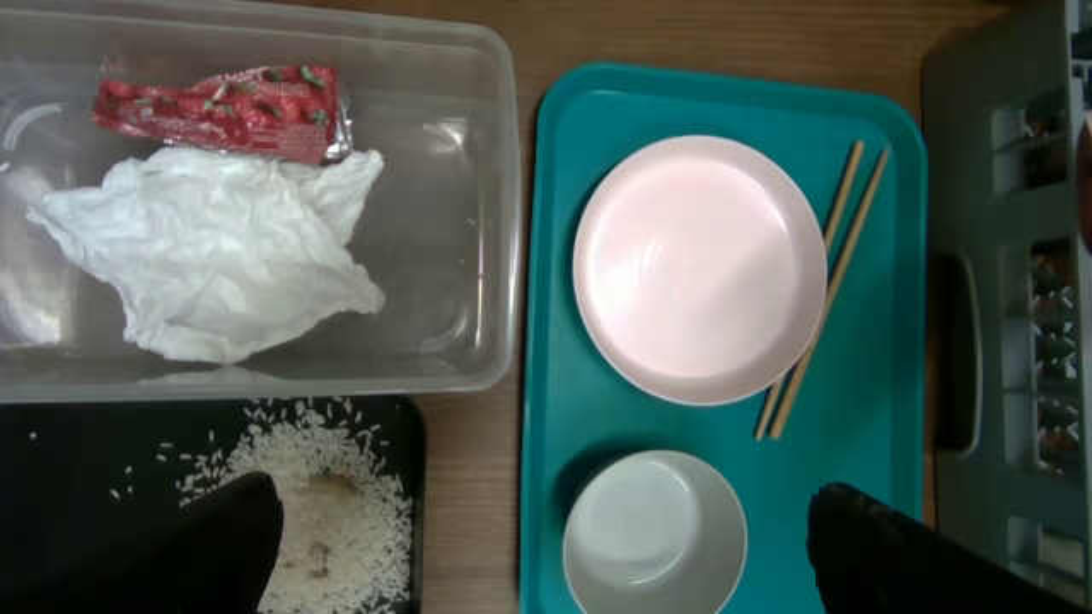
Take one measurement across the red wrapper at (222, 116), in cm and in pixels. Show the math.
Real span ≈ 13.4 cm
Edges: (94, 121), (343, 113)
Span in pixels = √((343 − 94)² + (121 − 113)²) = 249 px
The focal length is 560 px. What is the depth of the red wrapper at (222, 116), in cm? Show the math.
Depth = focal length × real span ÷ span in pixels = 560 × 13.4 ÷ 249 = 30.1 cm
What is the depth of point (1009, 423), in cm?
38.3
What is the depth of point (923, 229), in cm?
42.7
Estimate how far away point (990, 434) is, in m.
0.40
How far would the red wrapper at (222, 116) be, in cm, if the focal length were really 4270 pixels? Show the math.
Depth = focal length × real span ÷ span in pixels = 4270 × 13.4 ÷ 249 = 229.8 cm
